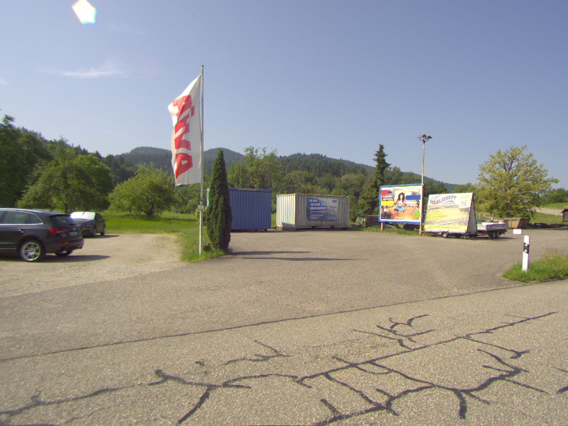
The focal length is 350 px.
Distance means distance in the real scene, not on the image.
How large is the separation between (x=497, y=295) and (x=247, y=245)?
360 inches

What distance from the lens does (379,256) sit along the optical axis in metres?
12.4

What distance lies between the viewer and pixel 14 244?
10985mm

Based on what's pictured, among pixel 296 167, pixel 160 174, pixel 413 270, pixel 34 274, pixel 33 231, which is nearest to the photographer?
pixel 34 274

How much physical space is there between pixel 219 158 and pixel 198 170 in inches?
58.4

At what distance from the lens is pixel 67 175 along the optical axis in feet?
139

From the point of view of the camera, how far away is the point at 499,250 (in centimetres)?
1477

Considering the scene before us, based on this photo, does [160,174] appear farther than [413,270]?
Yes

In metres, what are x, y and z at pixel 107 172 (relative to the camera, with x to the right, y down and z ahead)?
(-40.08, -8.89, 79.02)

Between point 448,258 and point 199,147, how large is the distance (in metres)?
9.22

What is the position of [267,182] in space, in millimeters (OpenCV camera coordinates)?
(-2269, -3931, 47080)

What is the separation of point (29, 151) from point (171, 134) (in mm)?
51866

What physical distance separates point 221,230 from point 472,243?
12.3 meters

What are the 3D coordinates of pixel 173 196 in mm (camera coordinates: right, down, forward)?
(-11652, -1720, 36796)

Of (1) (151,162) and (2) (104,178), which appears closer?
(1) (151,162)

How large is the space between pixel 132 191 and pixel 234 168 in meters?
13.4

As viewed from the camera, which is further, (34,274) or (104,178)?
(104,178)

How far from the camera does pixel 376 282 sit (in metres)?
8.21

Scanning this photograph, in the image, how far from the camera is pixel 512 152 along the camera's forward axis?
152 feet

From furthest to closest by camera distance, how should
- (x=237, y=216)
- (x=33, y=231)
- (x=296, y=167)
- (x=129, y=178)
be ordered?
(x=296, y=167), (x=129, y=178), (x=237, y=216), (x=33, y=231)

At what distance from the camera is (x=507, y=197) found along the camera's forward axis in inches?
1895

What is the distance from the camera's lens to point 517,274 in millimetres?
9607

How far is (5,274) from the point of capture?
8.45 m
